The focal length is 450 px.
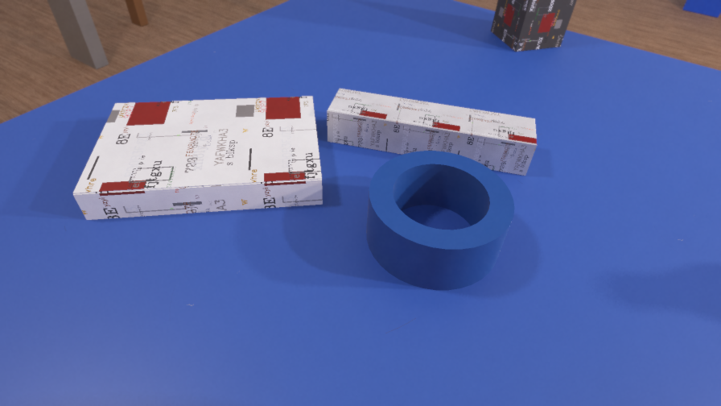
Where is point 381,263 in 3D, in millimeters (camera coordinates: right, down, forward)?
(17, 48, 361)

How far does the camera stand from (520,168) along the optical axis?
1.469 ft

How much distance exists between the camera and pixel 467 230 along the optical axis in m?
0.329

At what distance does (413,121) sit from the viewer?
446 mm

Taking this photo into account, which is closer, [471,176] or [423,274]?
[423,274]

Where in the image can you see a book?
[203, 158]

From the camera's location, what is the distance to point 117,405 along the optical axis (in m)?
0.277

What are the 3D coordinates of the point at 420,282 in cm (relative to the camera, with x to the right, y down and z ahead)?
(4.6, 6.0, 34.5)

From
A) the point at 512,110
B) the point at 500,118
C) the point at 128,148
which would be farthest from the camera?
the point at 512,110

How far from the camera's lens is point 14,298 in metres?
0.329

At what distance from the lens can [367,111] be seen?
1.495ft

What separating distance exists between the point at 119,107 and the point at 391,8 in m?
0.480

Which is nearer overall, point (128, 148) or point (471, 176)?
point (471, 176)

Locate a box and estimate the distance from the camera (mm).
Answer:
[431,130], 442 mm

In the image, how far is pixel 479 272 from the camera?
0.346 meters

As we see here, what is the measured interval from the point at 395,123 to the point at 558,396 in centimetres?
27.1

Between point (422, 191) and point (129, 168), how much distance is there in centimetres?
25.6

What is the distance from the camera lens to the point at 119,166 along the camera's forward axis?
39.3 centimetres

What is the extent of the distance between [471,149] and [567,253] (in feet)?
0.434
